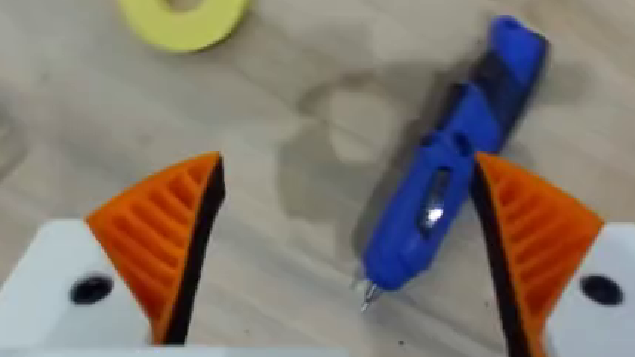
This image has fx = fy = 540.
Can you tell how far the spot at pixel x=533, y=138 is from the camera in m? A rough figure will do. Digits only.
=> 0.40
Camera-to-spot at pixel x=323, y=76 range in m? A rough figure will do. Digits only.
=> 0.40
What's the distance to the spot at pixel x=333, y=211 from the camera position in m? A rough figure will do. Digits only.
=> 0.42
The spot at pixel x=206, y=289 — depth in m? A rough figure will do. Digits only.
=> 0.43
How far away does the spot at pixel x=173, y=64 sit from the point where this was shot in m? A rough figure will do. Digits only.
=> 0.40
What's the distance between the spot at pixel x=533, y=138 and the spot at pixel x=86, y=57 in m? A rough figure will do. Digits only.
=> 0.34
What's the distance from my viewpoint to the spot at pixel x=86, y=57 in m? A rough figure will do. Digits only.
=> 0.40
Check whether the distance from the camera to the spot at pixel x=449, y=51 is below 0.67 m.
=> Yes.
